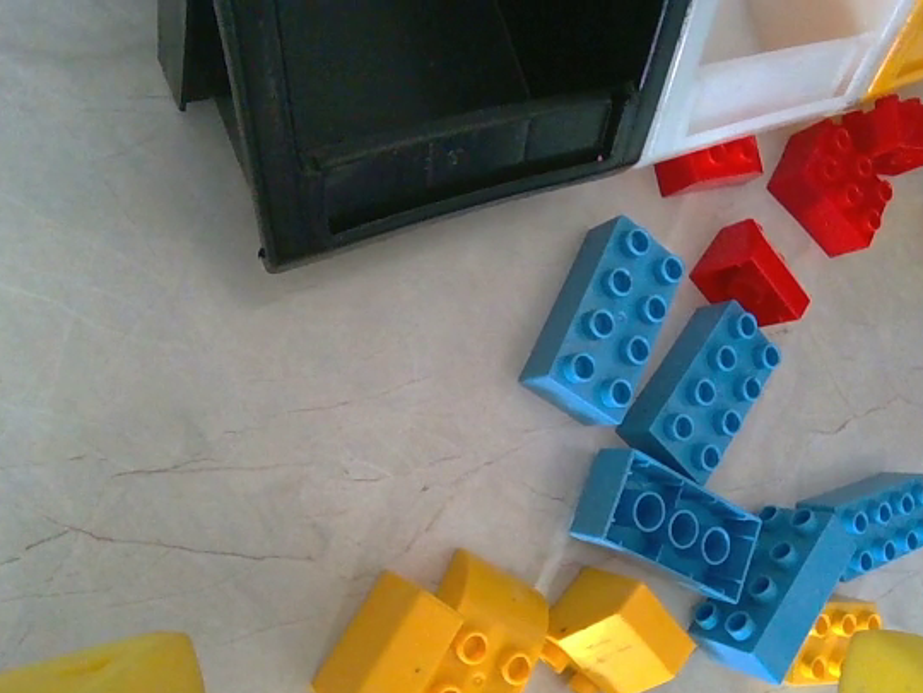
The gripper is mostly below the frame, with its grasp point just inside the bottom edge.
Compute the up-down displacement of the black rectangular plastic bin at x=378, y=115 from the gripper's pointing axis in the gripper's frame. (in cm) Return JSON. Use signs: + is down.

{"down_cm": -6.5}

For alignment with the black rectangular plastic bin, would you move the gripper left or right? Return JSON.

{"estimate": "left"}

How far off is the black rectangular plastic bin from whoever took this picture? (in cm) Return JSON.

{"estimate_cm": 20.1}

